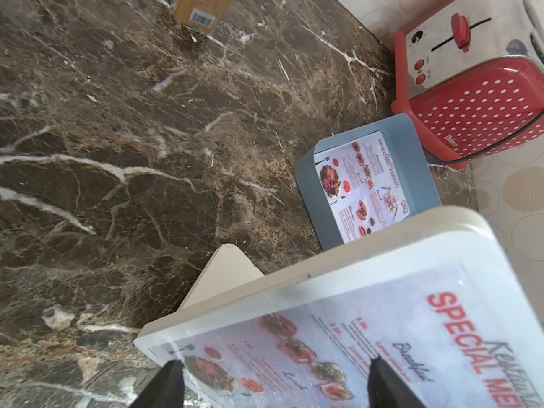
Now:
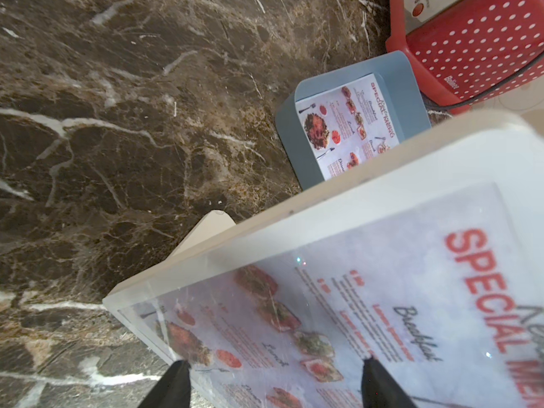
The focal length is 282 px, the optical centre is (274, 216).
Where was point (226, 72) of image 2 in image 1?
[255, 129]
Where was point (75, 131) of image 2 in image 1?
[133, 177]
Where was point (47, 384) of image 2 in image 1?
[91, 399]
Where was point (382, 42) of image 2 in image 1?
[388, 103]
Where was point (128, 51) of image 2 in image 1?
[178, 112]
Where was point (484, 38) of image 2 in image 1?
[479, 106]
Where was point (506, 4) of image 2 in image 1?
[497, 81]
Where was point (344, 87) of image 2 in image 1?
[354, 142]
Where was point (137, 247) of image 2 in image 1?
[174, 279]
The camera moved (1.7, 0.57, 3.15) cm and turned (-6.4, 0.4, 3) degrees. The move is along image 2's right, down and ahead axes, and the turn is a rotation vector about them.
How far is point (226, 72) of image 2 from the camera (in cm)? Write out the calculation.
Match in image 1: (255, 129)
Lens distortion: small, but non-square pixels can throw off triangulation
Depth by eye ~ 26.8 cm
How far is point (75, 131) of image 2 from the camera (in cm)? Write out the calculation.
Match in image 1: (133, 177)
Lens distortion: small, but non-square pixels can throw off triangulation
Depth by eye ~ 18.8 cm
